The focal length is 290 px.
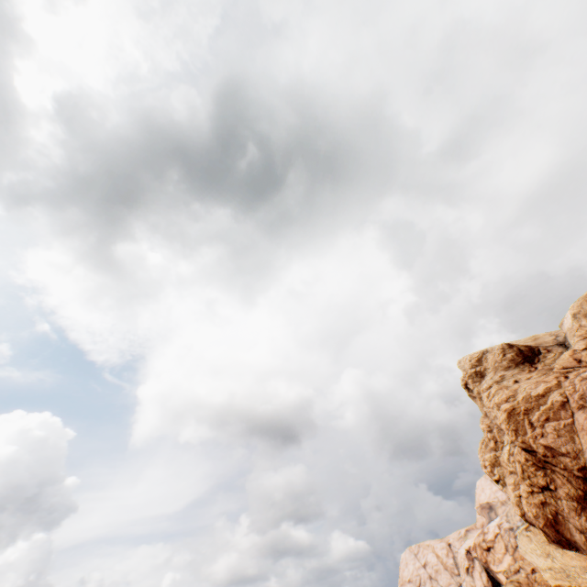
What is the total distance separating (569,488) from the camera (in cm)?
2216

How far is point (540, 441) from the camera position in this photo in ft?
76.8

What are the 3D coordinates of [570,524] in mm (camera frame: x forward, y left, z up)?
(22156, -20945, -17413)

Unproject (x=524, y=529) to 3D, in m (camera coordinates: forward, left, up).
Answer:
(64.62, -50.79, -52.00)

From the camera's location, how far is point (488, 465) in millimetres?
30250

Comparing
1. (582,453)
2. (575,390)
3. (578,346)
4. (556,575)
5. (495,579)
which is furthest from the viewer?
(495,579)

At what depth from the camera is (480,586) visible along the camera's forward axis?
79312 mm

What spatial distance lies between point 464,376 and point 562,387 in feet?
53.3

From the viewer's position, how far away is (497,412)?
30.5 meters

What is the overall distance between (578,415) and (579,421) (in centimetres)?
55

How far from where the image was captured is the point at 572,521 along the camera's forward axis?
2203cm

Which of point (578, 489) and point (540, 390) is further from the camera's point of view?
point (540, 390)

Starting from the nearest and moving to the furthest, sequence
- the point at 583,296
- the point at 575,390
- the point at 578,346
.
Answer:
1. the point at 575,390
2. the point at 578,346
3. the point at 583,296

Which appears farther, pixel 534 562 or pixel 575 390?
pixel 534 562

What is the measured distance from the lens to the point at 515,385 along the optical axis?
3097cm

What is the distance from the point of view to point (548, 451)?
2298 cm

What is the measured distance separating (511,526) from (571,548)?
79789mm

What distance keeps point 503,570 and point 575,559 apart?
29452 millimetres

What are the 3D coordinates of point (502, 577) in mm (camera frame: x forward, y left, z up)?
(74125, -52698, -71693)

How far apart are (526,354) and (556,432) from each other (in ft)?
49.1

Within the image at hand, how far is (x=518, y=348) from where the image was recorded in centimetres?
3606

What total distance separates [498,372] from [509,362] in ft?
5.78
